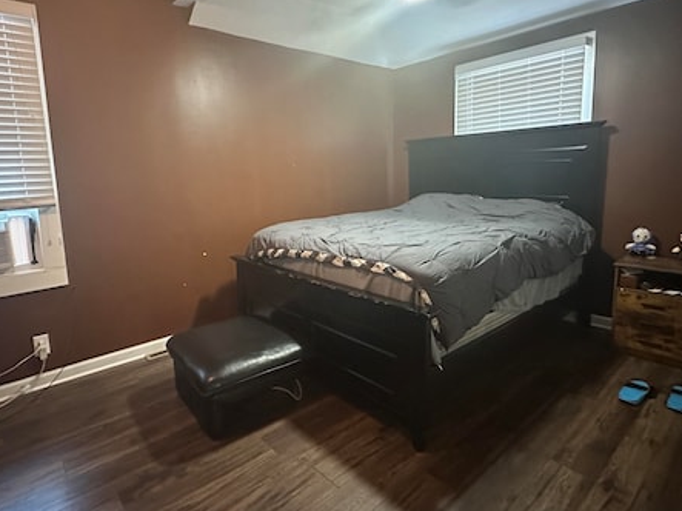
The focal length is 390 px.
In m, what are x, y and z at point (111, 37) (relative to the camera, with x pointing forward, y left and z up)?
(2.25, 1.48, 1.41)

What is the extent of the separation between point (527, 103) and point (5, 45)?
12.7 ft

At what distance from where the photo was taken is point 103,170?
91.7 inches

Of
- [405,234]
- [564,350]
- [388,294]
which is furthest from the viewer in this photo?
[564,350]

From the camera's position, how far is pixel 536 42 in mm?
3457

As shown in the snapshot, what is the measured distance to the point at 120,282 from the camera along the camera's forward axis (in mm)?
2513

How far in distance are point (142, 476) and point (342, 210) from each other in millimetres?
2919

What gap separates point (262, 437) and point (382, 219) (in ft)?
6.19

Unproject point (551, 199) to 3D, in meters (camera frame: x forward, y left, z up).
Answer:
(3.41, -1.65, 0.48)

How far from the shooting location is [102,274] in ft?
7.93

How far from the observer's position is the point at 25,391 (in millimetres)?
2175

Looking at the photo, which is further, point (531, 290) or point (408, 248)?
point (531, 290)

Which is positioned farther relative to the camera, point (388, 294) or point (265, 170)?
point (265, 170)

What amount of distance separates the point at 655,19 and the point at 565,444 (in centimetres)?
286

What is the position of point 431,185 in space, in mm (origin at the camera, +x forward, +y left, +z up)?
(4199, -899, 750)

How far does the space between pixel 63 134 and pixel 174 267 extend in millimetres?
1141

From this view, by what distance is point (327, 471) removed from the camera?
5.76 ft

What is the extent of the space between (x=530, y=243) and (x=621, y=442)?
1.00 m

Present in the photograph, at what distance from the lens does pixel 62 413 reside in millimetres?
2034

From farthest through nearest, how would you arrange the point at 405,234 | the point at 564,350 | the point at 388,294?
the point at 564,350 → the point at 405,234 → the point at 388,294

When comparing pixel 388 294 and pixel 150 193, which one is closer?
pixel 388 294

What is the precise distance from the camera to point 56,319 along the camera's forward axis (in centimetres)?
226

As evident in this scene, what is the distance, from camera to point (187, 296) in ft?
9.49
